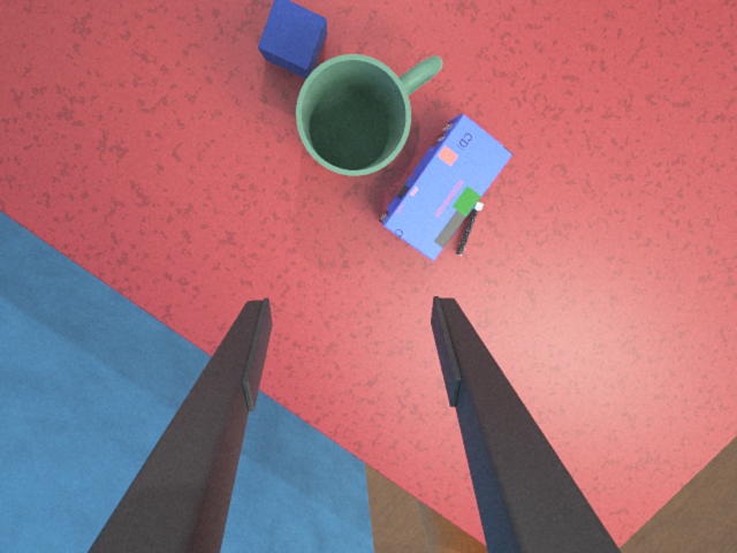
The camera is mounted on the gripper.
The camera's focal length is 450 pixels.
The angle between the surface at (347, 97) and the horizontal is 0 deg.
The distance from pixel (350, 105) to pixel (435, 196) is 10 cm.
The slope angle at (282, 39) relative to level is 0 deg.
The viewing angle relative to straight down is 14 deg.
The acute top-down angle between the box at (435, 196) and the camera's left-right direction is 55 deg.
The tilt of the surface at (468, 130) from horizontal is 0 deg.
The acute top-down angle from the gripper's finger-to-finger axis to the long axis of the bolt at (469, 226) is 72 deg.
